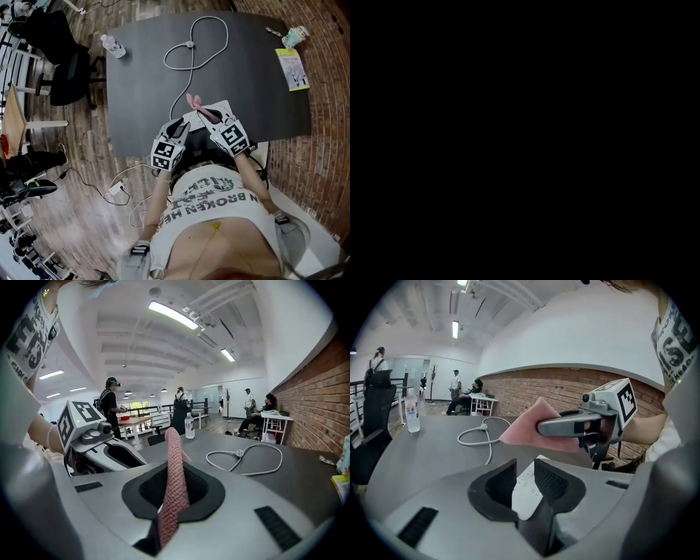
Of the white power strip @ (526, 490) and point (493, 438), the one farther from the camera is point (493, 438).
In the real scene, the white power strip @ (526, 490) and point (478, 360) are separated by 527.1 centimetres, point to point.
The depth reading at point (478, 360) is 347.8 centimetres.
